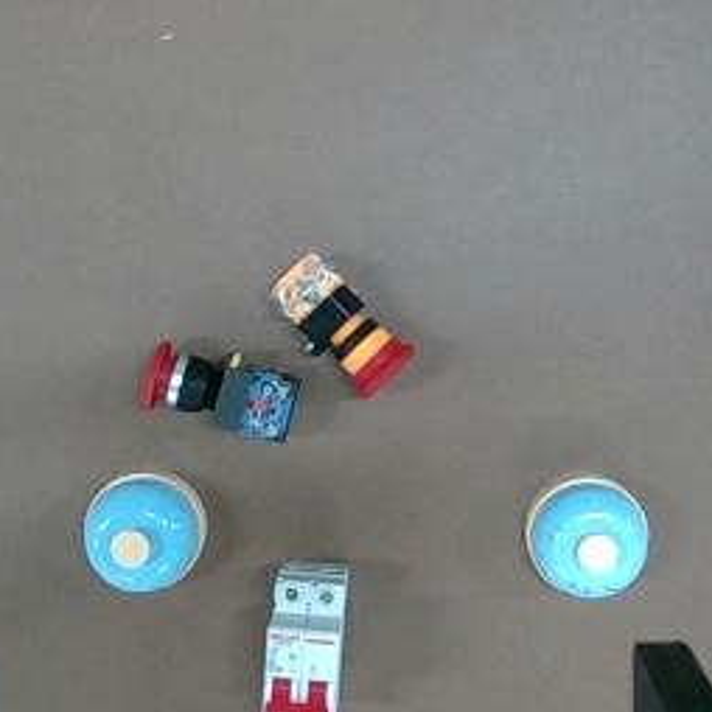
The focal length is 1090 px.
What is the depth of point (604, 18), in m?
0.579
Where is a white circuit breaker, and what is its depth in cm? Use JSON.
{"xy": [301, 699], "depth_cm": 52.5}
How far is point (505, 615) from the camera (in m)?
0.588
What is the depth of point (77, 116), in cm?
58.6
